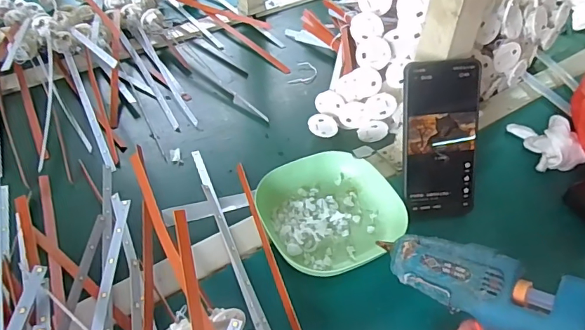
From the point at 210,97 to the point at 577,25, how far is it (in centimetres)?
66.8

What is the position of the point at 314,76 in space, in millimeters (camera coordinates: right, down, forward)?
(35, -138, 693)

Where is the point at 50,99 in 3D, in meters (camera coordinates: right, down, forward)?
(-0.341, -0.093, 0.623)

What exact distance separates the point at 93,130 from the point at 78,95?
0.09m

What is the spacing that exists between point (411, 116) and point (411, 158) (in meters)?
0.04

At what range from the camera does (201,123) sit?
61.7cm

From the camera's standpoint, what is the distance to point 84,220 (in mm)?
490

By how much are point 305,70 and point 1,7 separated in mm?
562

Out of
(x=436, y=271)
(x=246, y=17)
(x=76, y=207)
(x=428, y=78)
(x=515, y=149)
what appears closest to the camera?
(x=436, y=271)

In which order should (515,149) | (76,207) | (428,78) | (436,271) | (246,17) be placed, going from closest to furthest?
1. (436,271)
2. (428,78)
3. (76,207)
4. (515,149)
5. (246,17)

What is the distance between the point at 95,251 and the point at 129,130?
0.706 feet

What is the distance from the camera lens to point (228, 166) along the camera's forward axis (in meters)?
0.55

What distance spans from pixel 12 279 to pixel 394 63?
452 millimetres

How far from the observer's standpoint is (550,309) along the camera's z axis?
31.1 centimetres

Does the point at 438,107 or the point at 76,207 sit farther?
the point at 76,207

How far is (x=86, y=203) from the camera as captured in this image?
1.671 feet

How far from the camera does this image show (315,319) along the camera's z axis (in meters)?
0.40

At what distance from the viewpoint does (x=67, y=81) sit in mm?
661

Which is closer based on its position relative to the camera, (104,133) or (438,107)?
(438,107)

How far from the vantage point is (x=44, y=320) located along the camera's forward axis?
349 mm

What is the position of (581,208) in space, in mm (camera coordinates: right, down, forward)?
(313, 47, 479)

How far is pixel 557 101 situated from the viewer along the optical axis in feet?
2.02

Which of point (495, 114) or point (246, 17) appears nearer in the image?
point (495, 114)
